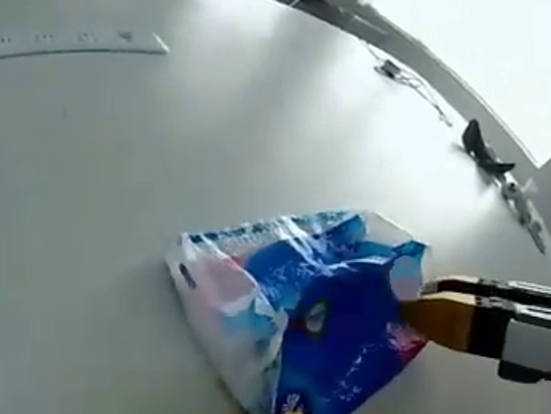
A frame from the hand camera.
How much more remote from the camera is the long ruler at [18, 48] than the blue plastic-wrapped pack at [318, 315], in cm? ~6.6 centimetres
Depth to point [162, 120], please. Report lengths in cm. ~22.0 centimetres
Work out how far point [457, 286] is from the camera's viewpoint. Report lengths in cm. ~19.3 centimetres
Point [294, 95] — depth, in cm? ~36.7 centimetres
